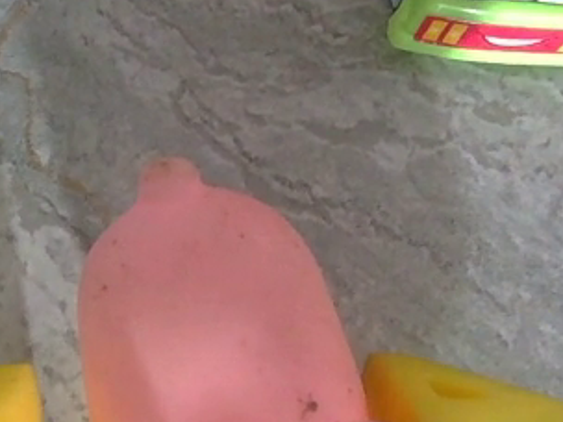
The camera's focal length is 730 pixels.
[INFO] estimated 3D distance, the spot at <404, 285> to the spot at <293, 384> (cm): 3.2
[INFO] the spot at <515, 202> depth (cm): 10.6
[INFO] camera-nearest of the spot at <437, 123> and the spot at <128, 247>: spot at <128, 247>
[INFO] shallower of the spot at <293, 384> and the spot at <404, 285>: spot at <293, 384>
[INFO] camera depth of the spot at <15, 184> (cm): 10.1
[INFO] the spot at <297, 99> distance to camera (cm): 10.5
